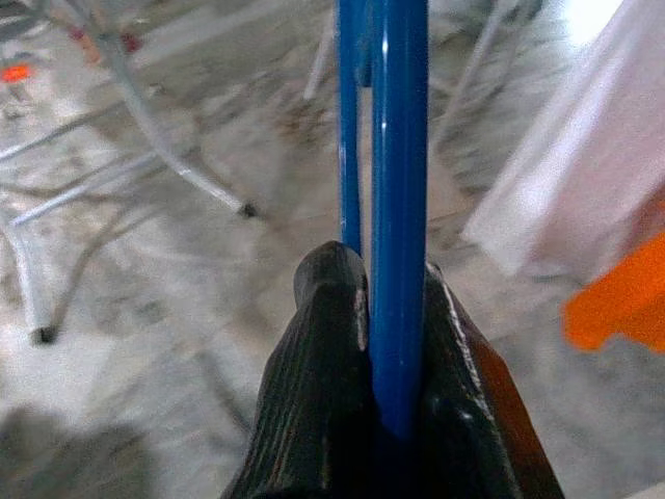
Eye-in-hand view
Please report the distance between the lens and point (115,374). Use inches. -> It's about 32.7 inches away.
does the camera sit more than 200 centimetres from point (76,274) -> no
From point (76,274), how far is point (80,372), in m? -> roughly 0.226 metres
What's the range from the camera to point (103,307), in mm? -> Roughly 898 millimetres.
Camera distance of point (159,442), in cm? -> Point (159,442) sits about 77.6 centimetres away.
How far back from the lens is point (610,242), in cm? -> Its depth is about 67.1 centimetres.
